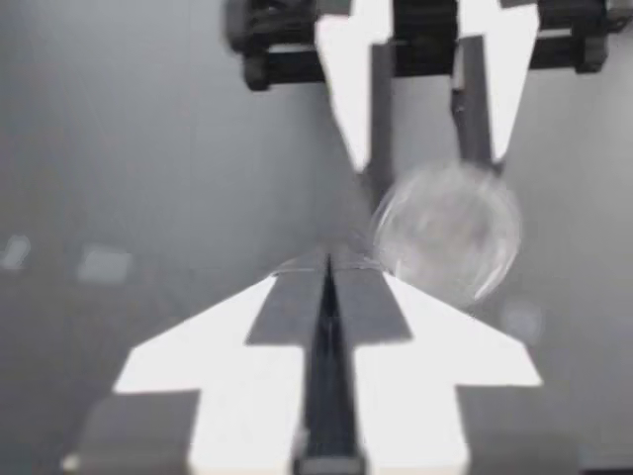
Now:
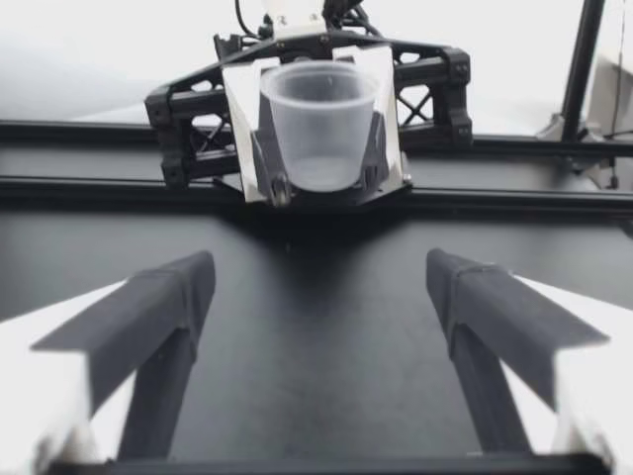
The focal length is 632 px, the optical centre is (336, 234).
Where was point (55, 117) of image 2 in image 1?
out of view
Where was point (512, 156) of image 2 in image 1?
out of view
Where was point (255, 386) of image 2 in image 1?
[283, 199]
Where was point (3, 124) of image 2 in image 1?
out of view
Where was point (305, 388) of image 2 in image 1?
[337, 208]
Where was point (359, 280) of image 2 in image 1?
[409, 86]
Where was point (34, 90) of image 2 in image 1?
out of view
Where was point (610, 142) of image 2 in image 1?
out of view
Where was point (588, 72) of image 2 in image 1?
out of view
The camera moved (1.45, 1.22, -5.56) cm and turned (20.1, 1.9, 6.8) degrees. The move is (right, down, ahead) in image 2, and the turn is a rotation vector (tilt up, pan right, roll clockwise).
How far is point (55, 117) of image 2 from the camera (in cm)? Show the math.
In image 1: out of view, so can't triangulate
Depth by eye ≈ 85.4 cm
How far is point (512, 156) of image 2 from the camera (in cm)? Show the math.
In image 1: out of view, so can't triangulate
Depth by eye ≈ 74.7 cm
